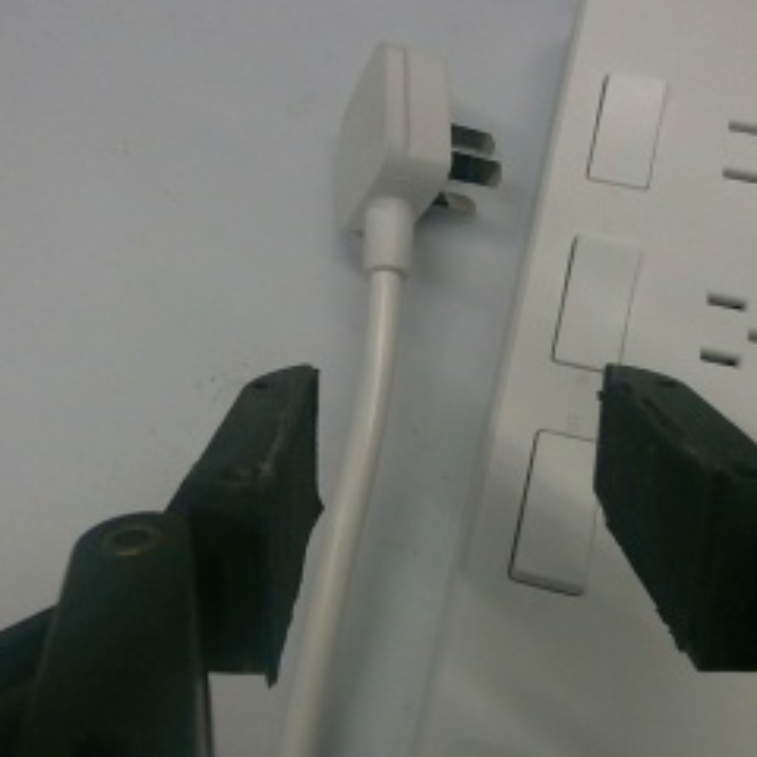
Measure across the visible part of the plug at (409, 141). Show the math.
Actual size ~ 3.7 cm
Edge pixels: (392, 46), (422, 214)
Size in the image = sqrt((422 - 392)**2 + (214 - 46)**2) = 171 px
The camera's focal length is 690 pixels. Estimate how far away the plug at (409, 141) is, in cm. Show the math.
Depth = focal length * actual size / size in the image = 690 * 3.7 / 171 = 14.9 cm
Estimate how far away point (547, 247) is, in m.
0.15
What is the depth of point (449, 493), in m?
0.16
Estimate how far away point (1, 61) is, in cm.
20.3
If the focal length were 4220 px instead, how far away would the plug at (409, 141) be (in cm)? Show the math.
Depth = focal length * actual size / size in the image = 4220 * 3.7 / 171 = 91.3 cm
